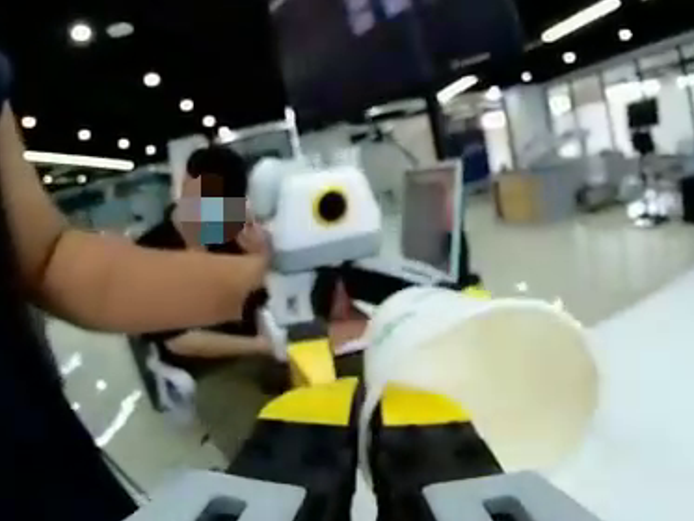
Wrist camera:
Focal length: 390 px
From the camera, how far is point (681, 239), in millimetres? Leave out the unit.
3013
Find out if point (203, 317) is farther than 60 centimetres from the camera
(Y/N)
N
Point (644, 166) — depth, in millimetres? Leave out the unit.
4171
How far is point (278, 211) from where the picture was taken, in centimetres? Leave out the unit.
26.5
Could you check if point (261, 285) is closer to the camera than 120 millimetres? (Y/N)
N
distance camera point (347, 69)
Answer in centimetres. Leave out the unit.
69.5
